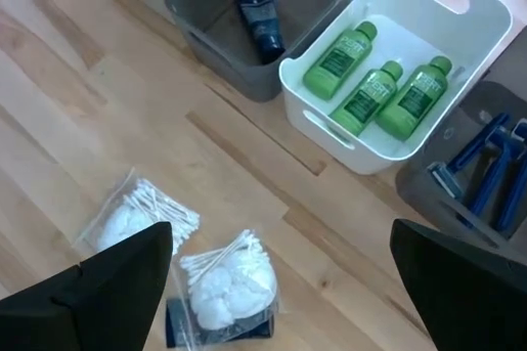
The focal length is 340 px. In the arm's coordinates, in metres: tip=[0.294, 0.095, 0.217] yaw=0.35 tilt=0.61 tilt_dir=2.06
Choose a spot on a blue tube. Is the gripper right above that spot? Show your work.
Blue tube: pixel (263, 25)
Spot straight below the gripper: (290, 257)
Offset right in the image ≈ -0.025 m
Offset up in the image ≈ 0.250 m
Image right, in the arm's axes = (cos(yaw), sin(yaw)) = (cos(0.35), sin(0.35)) = (0.939, 0.343)
Image up, in the arm's axes = (-sin(yaw), cos(yaw)) = (-0.343, 0.939)
Move = offset right × image right + offset up × image up = -0.025 × (0.939, 0.343) + 0.250 × (-0.343, 0.939) = (-0.109, 0.226) m
Goal = tip + move = (0.294, 0.095) + (-0.109, 0.226) = (0.185, 0.321) m
Distance to move = √((-0.109)² + 0.226²) = 0.251 m
Lined up (within 0.02 m)? 0.251 ≥ 0.02, so no
